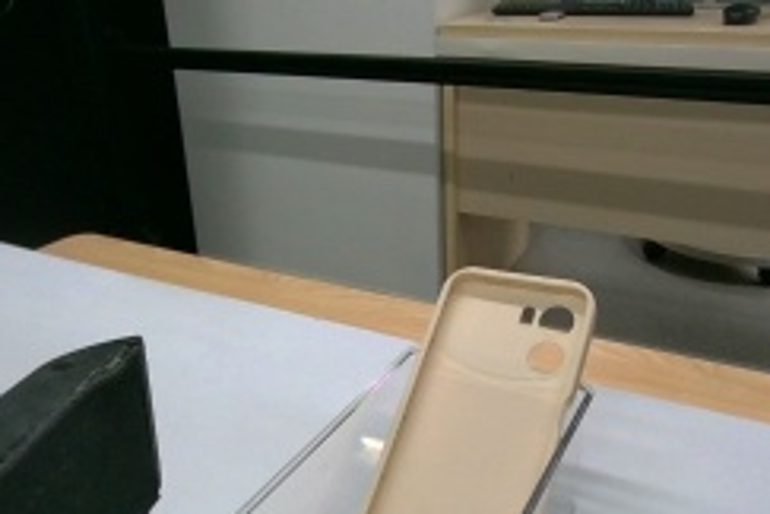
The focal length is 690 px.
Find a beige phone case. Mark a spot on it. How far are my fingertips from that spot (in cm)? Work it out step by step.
Where the fingertips would meet: at (471, 356), depth ~ 11.2 cm
Beige phone case: at (495, 379), depth ~ 34.2 cm
Ahead = object depth - fingertip depth = 34.2 - 11.2 = 23.0 cm
Right of the fingertips ~ 3.0 cm
Down from the fingertips ~ 2.5 cm
Straight-line distance = sqrt(ahead**2 + right**2 + down**2) = sqrt(23.0**2 + 3.0**2 + 2.5**2) = 23.3 cm
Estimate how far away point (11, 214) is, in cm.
153.4
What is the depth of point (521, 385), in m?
0.337
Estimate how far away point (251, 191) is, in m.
1.892
